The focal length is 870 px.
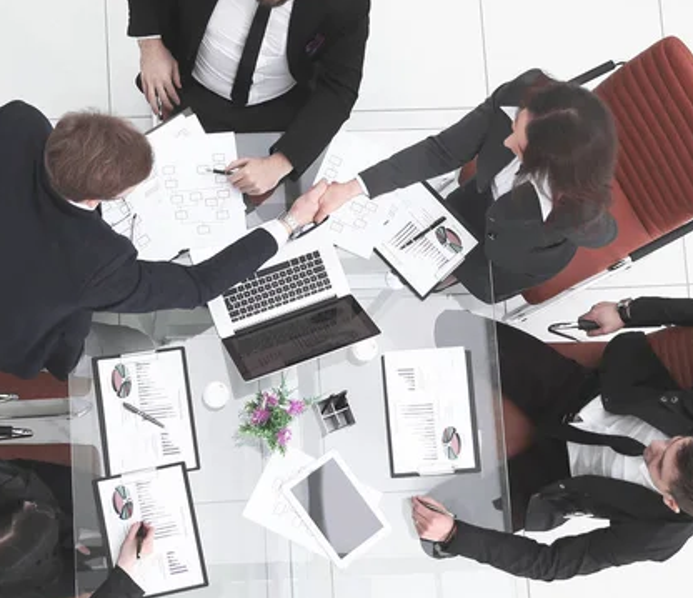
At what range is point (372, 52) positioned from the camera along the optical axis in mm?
3521

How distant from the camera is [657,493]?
93.3 inches

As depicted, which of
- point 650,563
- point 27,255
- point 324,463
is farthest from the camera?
point 650,563

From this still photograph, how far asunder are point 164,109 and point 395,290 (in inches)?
37.6

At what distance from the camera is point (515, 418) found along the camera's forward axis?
275cm

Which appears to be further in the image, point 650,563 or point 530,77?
point 650,563

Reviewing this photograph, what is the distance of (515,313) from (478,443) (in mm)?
861

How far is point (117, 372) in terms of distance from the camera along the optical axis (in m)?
2.28

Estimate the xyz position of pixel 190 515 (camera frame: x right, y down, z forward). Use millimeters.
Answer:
(-402, 557, 2253)

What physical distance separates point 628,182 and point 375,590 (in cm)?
150

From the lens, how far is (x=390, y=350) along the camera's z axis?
8.09 ft

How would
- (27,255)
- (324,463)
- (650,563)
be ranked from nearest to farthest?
(27,255) → (324,463) → (650,563)

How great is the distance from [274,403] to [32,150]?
0.89 meters

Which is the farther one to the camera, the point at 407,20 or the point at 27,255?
the point at 407,20

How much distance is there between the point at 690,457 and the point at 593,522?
1.19 m

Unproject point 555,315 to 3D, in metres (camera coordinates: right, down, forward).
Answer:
(0.81, 0.06, 3.45)

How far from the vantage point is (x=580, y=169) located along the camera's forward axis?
6.96 feet

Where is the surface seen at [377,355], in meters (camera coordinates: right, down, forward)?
(0.09, 0.16, 2.46)

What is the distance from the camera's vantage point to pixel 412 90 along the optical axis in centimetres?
353

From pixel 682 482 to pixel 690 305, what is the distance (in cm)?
60

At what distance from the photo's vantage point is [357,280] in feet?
8.24

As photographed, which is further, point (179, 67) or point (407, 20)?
point (407, 20)

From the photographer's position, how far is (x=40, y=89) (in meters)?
3.28
